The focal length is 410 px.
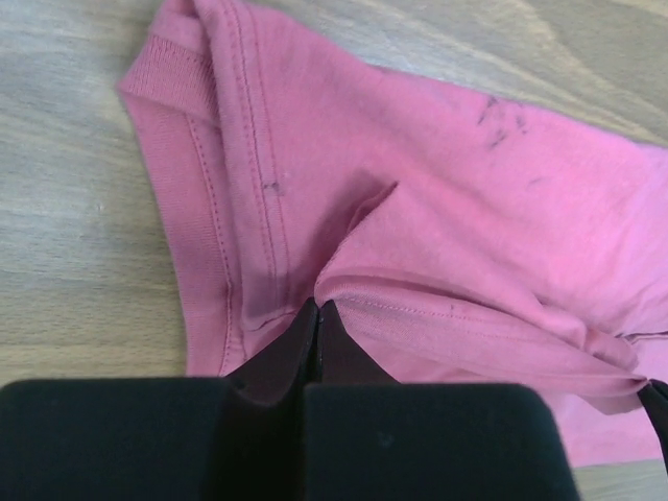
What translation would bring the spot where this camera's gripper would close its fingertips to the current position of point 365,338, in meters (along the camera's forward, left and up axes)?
(0.031, -0.019, -0.020)

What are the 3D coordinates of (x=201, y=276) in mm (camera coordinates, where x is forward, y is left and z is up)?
(151, 50, -7)

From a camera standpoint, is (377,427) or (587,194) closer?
(377,427)

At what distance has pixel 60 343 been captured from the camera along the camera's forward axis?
0.147 meters

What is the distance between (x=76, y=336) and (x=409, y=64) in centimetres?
15.8

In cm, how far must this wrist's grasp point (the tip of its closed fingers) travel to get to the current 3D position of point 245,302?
2.8

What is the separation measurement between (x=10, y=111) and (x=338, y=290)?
0.379 feet

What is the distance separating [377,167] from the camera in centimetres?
15.3

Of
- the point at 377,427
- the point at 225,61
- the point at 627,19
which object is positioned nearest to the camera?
the point at 377,427

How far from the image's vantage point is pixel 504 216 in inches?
7.38

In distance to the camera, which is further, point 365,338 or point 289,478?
point 365,338

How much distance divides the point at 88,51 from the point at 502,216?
0.168m

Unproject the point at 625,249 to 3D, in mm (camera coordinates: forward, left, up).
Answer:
(226, -161, 4)

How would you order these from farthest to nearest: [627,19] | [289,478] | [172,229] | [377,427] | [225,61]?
[627,19]
[172,229]
[225,61]
[289,478]
[377,427]

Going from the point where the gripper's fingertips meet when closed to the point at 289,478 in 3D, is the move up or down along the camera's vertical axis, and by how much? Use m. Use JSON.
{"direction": "down", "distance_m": 0.020}

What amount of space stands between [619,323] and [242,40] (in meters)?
0.265

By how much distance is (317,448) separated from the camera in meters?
0.030

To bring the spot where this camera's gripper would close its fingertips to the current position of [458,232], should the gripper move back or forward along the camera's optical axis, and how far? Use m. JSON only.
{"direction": "forward", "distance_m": 0.027}

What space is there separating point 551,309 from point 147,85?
210mm

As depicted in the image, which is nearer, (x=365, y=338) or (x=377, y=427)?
(x=377, y=427)

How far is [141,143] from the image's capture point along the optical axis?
0.127 metres

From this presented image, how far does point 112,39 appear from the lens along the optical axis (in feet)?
0.377

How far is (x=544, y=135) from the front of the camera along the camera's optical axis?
17.6 cm

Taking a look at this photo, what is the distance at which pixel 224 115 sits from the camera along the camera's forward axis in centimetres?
12.3

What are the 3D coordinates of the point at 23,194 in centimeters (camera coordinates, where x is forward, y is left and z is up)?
(12.3, 9.6, 1.9)

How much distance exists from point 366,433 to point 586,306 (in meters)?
0.248

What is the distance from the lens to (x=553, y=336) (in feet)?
0.716
